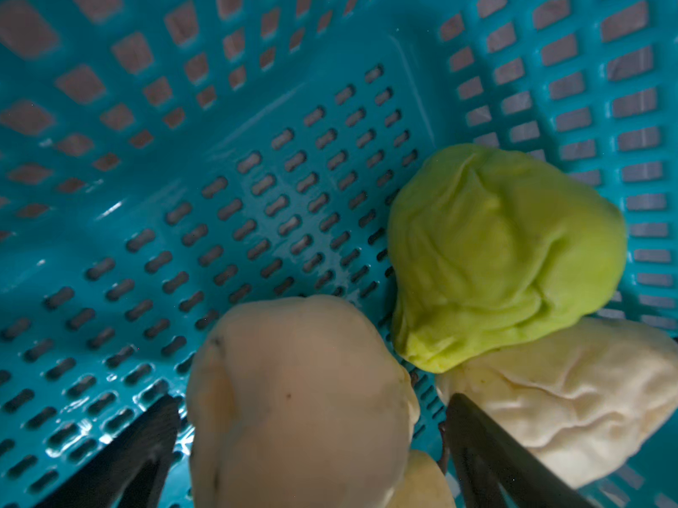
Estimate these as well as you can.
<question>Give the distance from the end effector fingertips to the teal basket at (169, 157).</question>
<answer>91 mm.</answer>
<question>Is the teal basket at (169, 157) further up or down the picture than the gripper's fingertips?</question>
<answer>Up.</answer>
